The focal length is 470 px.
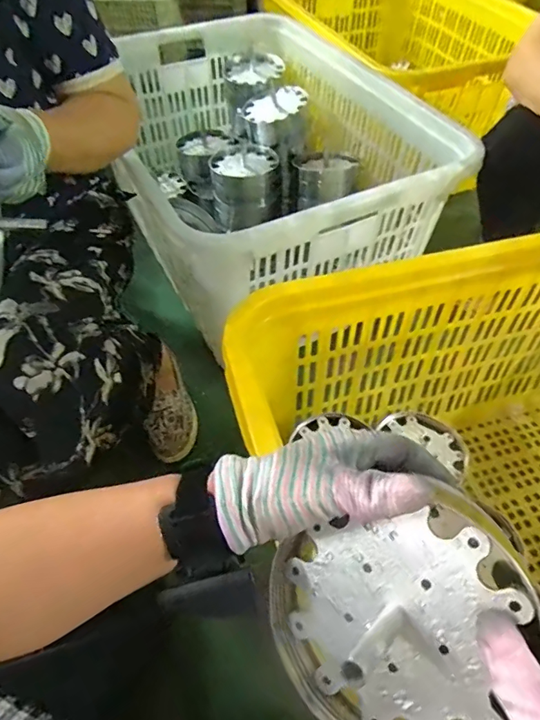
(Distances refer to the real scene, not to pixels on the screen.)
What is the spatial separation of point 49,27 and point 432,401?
82.2cm

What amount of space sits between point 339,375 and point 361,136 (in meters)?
0.65

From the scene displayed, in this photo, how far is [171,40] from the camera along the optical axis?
1232mm

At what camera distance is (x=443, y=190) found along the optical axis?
0.83 meters

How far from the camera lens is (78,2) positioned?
61.2cm

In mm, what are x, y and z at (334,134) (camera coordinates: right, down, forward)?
(158, -551, 1154)

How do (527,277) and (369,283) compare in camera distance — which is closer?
(369,283)

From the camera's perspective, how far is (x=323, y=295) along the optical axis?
2.021 feet

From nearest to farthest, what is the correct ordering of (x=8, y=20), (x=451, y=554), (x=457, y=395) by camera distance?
1. (x=451, y=554)
2. (x=8, y=20)
3. (x=457, y=395)

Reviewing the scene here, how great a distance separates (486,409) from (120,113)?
2.759ft

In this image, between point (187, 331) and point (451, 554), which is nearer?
point (451, 554)

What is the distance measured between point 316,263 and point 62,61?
0.47 m

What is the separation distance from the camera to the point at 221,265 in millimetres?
773

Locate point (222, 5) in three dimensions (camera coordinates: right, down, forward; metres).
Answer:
(-0.196, -1.465, 1.952)

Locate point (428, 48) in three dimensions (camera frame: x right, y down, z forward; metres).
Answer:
(0.542, -1.064, 1.613)

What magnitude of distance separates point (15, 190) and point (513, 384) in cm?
89.9

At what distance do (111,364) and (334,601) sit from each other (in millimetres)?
422

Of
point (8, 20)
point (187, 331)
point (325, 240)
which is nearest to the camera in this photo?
point (8, 20)

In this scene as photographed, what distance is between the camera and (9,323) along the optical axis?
1.830 ft

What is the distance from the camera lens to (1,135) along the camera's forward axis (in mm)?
470

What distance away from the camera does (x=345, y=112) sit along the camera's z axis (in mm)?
1129

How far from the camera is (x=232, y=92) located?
1263 mm
